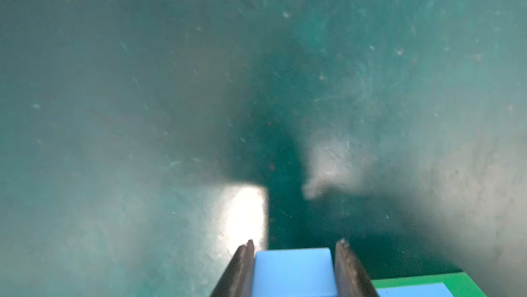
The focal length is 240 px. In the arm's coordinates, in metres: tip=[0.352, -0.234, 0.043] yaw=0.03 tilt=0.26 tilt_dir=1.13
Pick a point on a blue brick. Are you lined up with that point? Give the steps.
Blue brick: at (293, 296)
Where the gripper would land: (297, 263)
Error right in the picture ≈ -0.003 m
Error up in the picture ≈ 0.002 m
Picture right, in the arm's axes = (cos(yaw), sin(yaw)) = (cos(0.03), sin(0.03)) = (1.000, 0.030)
Picture up, in the arm's axes = (-sin(yaw), cos(yaw)) = (-0.030, 1.000)
Move = error right × picture right + error up × picture up = -0.003 × (1.000, 0.030) + 0.002 × (-0.030, 1.000) = (-0.003, 0.002) m
Target = tip + move = (0.352, -0.234) + (-0.003, 0.002) = (0.349, -0.232) m
Distance to move = √((-0.003)² + 0.002²) = 0.004 m
Lined up (within 0.02 m)? 0.004 < 0.02, so yes
